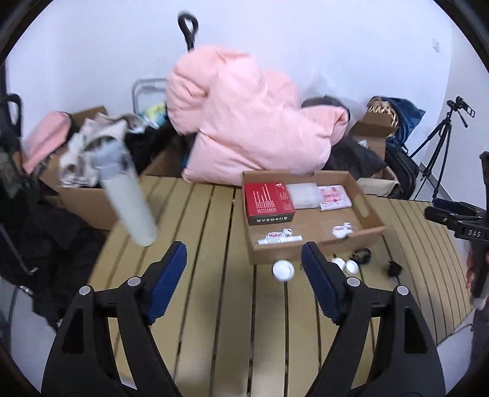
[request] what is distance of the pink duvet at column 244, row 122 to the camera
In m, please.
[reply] 0.412 meters
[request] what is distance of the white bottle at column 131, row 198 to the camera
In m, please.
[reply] 0.281 meters
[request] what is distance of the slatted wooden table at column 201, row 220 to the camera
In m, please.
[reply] 0.423 meters
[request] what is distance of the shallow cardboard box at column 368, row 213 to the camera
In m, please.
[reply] 0.390 meters
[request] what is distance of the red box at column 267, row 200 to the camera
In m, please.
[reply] 0.423 meters
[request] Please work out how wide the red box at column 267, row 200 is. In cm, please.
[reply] 10.9 centimeters
